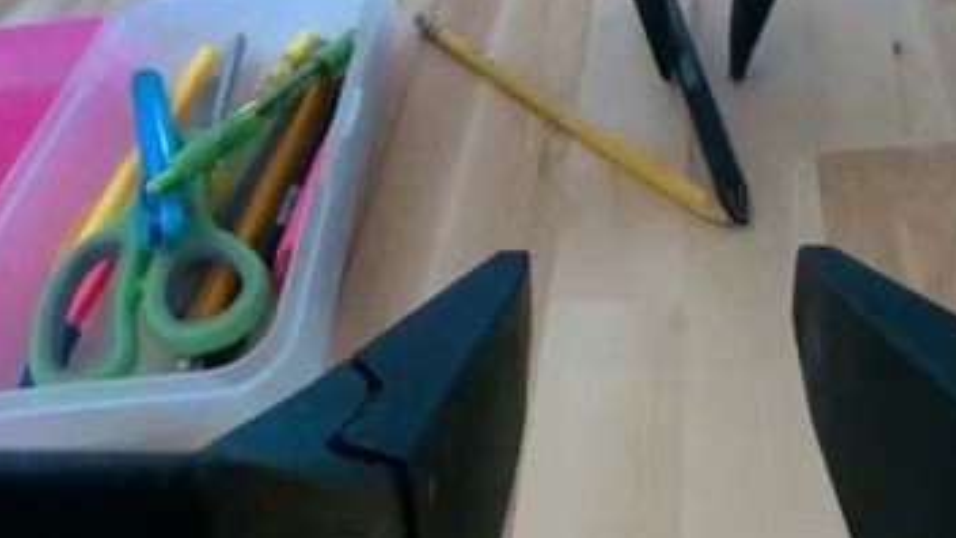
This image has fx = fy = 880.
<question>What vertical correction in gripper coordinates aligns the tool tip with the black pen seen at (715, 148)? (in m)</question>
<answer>The up/down move of the end effector in its own frame that lines it up with the black pen seen at (715, 148) is 0.051 metres down.</answer>
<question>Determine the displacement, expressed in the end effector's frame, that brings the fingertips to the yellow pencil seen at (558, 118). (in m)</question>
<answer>You'd move 0.022 metres to the left, 0.053 metres down and 0.227 metres forward.</answer>
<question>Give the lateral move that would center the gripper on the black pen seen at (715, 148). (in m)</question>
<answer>Maybe 0.033 metres to the right.</answer>
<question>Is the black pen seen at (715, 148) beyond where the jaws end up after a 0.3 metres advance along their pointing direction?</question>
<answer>no</answer>
